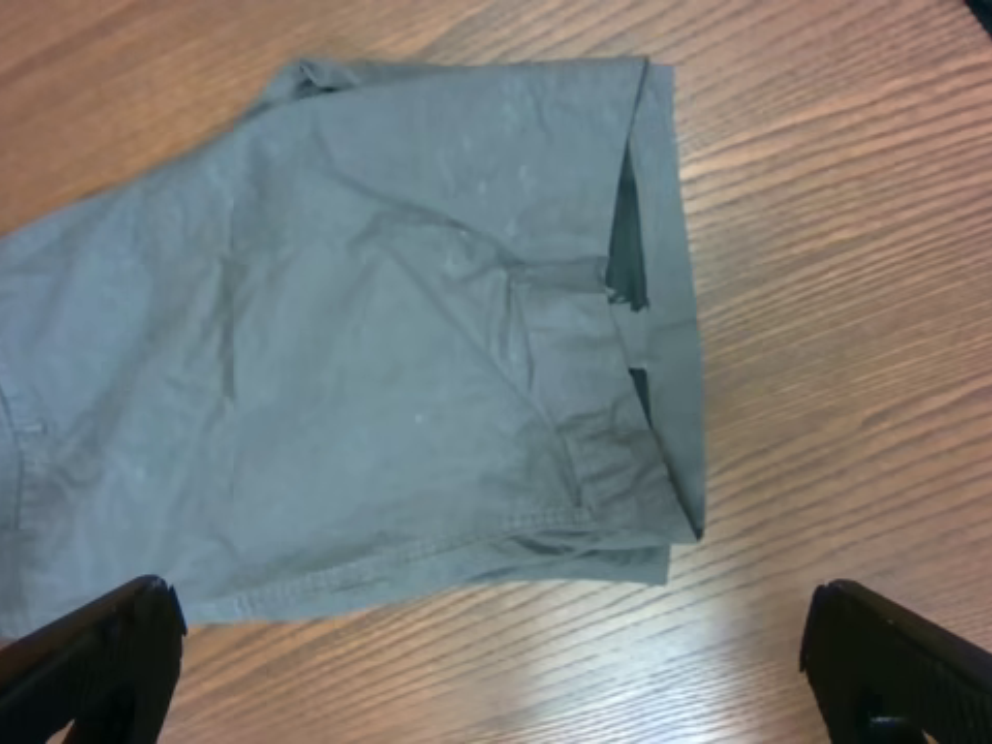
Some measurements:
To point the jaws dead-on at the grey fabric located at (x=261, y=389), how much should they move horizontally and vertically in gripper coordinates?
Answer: Left: 142 mm, then down: 109 mm
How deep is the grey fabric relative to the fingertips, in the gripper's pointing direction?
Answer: About 293 mm
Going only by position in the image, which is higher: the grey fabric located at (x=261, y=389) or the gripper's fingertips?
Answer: The grey fabric located at (x=261, y=389)
